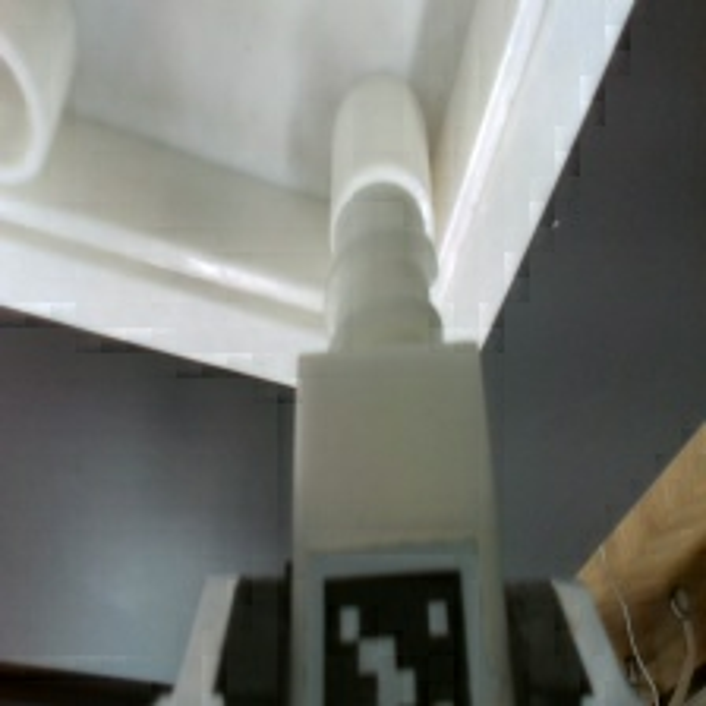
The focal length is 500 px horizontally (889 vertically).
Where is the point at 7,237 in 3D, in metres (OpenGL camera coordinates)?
(-0.113, 0.020, -0.160)

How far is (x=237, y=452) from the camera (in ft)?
0.893

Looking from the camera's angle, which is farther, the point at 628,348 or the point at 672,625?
the point at 672,625

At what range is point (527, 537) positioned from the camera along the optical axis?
319 mm

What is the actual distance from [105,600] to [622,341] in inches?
13.40

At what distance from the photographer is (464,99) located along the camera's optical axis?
0.526 feet

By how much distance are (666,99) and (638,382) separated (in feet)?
0.322

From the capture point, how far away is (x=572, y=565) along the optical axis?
13.31 inches

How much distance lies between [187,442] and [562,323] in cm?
19.2

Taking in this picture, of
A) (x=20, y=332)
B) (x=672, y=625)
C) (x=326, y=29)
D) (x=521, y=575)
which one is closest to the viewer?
(x=326, y=29)

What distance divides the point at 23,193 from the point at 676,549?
6.090 feet

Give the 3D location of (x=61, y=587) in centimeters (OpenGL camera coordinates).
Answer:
(-20.3, -9.3, -34.2)

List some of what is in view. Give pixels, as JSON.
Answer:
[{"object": "held leg", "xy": [386, 379]}]

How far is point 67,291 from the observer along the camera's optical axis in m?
0.172

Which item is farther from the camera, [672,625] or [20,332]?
[672,625]

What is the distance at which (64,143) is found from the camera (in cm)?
16.9

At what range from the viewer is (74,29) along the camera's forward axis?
0.504 feet

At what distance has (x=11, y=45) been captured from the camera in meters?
0.128
